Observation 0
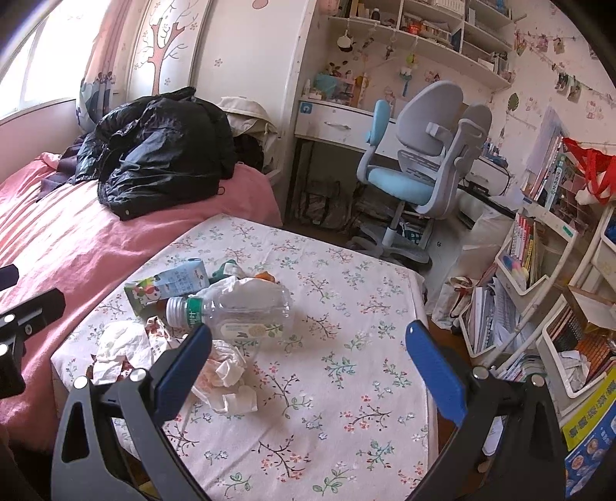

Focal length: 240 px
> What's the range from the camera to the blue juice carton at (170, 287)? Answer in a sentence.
The blue juice carton at (170, 287) sits 278 mm from the camera.
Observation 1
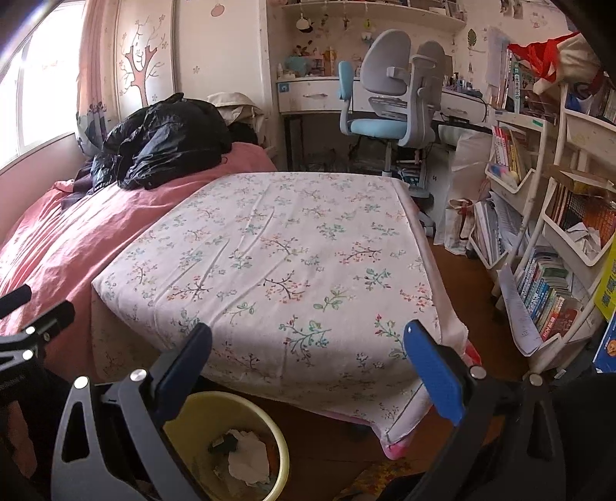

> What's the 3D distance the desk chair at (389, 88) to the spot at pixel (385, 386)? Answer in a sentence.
In the real scene, the desk chair at (389, 88) and the spot at pixel (385, 386) are separated by 974 mm, point to point.
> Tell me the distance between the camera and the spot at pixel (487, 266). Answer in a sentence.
The depth of the spot at pixel (487, 266) is 735 mm.
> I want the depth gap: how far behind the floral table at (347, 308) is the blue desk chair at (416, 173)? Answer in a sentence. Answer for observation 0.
How much farther the blue desk chair at (416, 173) is than the floral table at (347, 308) from the camera: 399 mm.
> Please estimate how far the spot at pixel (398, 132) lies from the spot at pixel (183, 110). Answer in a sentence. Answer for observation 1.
The distance from the spot at pixel (398, 132) to the spot at pixel (183, 110) is 812 mm.
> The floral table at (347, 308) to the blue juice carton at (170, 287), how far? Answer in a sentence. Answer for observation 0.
The actual distance between the floral table at (347, 308) and the blue juice carton at (170, 287) is close to 271 mm.
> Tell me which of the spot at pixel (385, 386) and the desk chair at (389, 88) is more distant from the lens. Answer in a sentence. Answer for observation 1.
Comparing the spot at pixel (385, 386) with the desk chair at (389, 88), the object at greater depth is the desk chair at (389, 88).
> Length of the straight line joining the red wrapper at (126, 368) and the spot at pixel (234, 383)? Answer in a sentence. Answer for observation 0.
A straight line from the red wrapper at (126, 368) to the spot at pixel (234, 383) would be 127 mm long.
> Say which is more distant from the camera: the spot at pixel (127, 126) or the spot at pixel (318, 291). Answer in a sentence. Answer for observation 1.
Of the spot at pixel (127, 126) and the spot at pixel (318, 291), the camera is farther from the spot at pixel (127, 126).
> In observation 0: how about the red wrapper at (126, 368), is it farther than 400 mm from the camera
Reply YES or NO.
NO
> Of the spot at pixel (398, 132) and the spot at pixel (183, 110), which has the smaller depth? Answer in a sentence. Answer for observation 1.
Of the spot at pixel (398, 132) and the spot at pixel (183, 110), nearest the camera position is the spot at pixel (183, 110).
